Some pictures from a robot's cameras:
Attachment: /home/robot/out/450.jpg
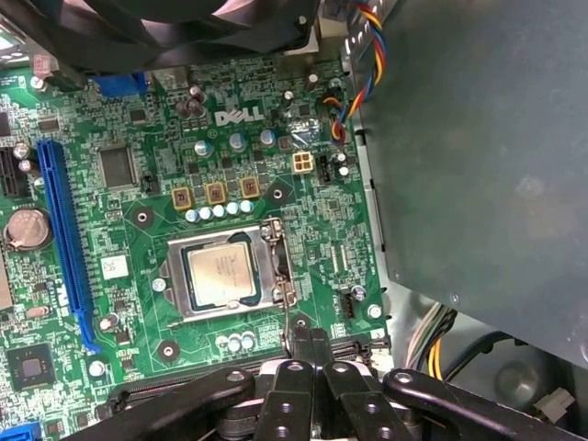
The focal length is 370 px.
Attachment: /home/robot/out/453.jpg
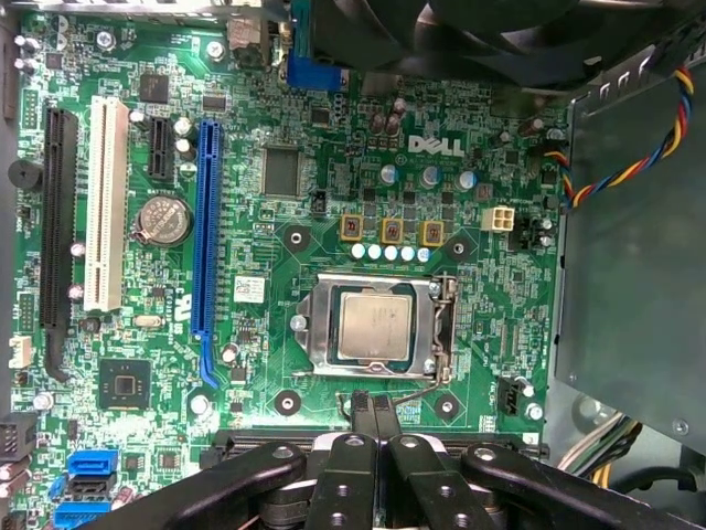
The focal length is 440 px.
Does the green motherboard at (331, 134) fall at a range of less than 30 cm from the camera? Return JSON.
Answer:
{"result": true}
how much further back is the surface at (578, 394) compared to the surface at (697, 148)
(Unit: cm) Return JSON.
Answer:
{"result_cm": 7.9}
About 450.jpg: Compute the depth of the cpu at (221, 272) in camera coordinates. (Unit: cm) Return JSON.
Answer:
{"result_cm": 19.8}
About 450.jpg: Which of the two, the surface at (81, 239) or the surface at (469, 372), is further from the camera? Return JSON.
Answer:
{"result": "surface at (469, 372)"}
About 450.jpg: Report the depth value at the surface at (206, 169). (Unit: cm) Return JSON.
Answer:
{"result_cm": 20.2}
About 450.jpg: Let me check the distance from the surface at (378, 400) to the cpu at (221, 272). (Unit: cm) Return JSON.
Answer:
{"result_cm": 12.3}
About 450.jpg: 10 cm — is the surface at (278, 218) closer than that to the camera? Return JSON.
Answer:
{"result": false}
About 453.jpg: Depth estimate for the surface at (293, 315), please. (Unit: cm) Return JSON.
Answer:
{"result_cm": 20.0}
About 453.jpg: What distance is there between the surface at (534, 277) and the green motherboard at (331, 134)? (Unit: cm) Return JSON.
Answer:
{"result_cm": 11.8}
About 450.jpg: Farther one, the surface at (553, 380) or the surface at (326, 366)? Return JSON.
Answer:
{"result": "surface at (553, 380)"}
